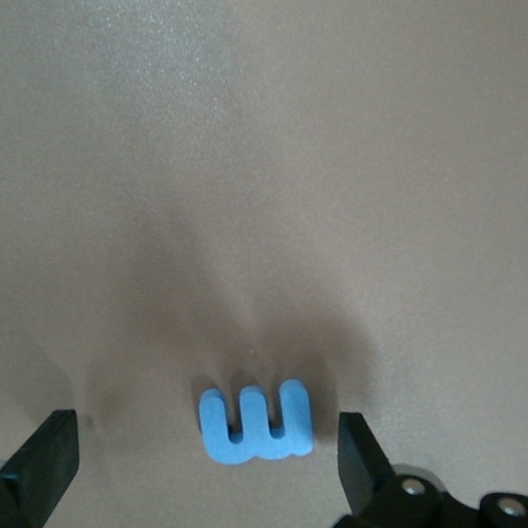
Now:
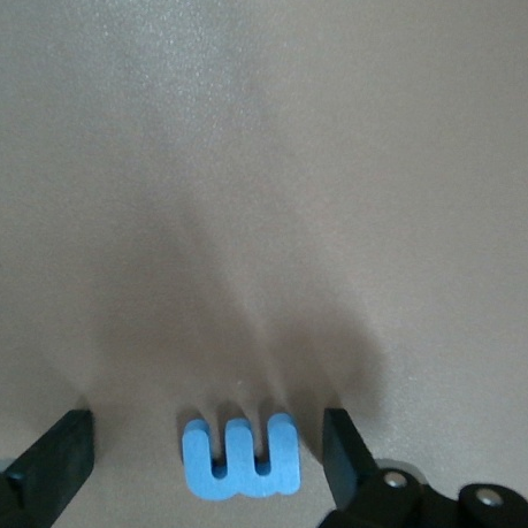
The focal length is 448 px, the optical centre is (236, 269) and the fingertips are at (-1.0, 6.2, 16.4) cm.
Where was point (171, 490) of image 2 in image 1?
[191, 458]
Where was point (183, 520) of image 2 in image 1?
[203, 486]
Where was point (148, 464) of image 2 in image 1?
[168, 433]
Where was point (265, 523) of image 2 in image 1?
[281, 486]
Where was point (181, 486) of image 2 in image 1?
[200, 453]
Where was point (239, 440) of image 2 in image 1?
[253, 407]
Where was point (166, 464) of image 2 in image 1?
[184, 433]
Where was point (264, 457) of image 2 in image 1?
[277, 421]
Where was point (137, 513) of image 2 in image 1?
[159, 481]
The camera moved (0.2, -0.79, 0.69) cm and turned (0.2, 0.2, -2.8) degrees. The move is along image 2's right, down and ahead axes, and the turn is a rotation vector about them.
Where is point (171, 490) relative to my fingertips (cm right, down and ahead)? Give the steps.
Match in image 1: (191, 458)
Lens distortion: small
Without the rotation = (191, 458) rotated by (-0.2, -0.2, 2.8) degrees = (180, 457)
Shift in y = 457 - 490 = -33 px
Pixels from centre = 457 - 269 = 188 px
Depth = (focal length · move down - pixels from centre · move ahead) / shift = (448 · (-0.79) - 188 · 0.69) / (-33) = (-353.92 - 129.72) / (-33) = -483.64 / (-33) = 14.7 cm
Right of the camera = (x - centre x) · depth / focal length = (171 - 236) · 14.7 / 448 = -2.1 cm
Down from the camera = (y - centre y) · depth / focal length = (490 - 269) · 14.7 / 448 = 7.3 cm
Offset = (right, down, depth) - fingertips = (-2.1, 7.3, 14.7) - (-1.0, 6.2, 16.4) = (-1.1, 1.1, -1.7) cm
If I closed now, would that point be between the fingertips? yes
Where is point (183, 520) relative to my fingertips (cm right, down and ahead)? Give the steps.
Match in image 1: (203, 486)
Lens distortion: small
Without the rotation = (203, 486) rotated by (-0.2, -0.2, 2.8) degrees = (191, 486)
Shift in y = 486 - 520 = -34 px
Pixels from centre = 486 - 269 = 217 px
Depth = (focal length · move down - pixels from centre · move ahead) / shift = (448 · (-0.79) - 217 · 0.69) / (-34) = (-353.92 - 149.73) / (-34) = -503.65 / (-34) = 14.8 cm
Right of the camera = (x - centre x) · depth / focal length = (183 - 236) · 14.8 / 448 = -1.8 cm
Down from the camera = (y - centre y) · depth / focal length = (520 - 269) · 14.8 / 448 = 8.3 cm
Offset = (right, down, depth) - fingertips = (-1.8, 8.3, 14.8) - (-1.0, 6.2, 16.4) = (-0.8, 2.1, -1.6) cm
If I closed now, would that point be between the fingertips? no
